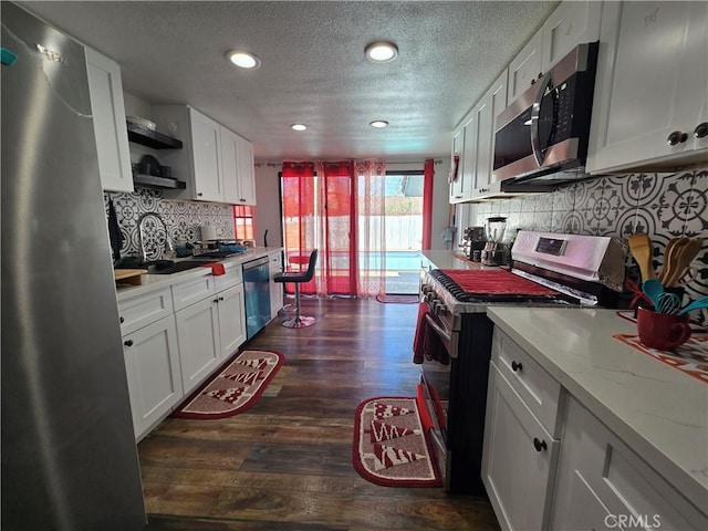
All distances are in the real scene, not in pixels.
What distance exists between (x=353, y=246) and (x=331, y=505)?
11.8 feet

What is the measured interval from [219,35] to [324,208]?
3103 millimetres

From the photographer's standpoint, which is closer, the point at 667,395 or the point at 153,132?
the point at 667,395

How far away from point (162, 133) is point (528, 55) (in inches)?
106

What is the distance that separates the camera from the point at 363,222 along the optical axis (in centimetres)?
456

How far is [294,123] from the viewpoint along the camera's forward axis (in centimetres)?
283

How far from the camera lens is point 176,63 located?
5.69ft

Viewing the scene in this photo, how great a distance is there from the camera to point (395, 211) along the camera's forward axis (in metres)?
4.80

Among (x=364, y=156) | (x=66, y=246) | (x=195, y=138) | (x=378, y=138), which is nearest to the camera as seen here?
(x=66, y=246)

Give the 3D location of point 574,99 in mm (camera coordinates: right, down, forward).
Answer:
(800, -604, 1037)

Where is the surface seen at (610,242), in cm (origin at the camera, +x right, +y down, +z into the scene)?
(104, -9, 116)

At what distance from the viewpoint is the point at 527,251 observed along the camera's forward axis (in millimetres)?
1777

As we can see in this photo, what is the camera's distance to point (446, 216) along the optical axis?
15.0 feet

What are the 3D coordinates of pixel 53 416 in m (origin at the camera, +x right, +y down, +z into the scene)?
(-0.86, 0.43, 0.82)

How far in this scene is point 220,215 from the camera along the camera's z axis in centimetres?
348

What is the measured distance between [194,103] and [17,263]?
2.15 metres

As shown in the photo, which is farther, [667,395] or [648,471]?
[667,395]

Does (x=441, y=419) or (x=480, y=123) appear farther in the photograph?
(x=480, y=123)

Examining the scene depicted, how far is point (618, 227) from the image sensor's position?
1255 mm

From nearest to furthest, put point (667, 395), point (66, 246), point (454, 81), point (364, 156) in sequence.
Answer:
point (667, 395), point (66, 246), point (454, 81), point (364, 156)

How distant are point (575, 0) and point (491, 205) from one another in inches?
73.7

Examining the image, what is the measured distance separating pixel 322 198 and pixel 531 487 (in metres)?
4.16

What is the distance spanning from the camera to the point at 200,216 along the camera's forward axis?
3.09m
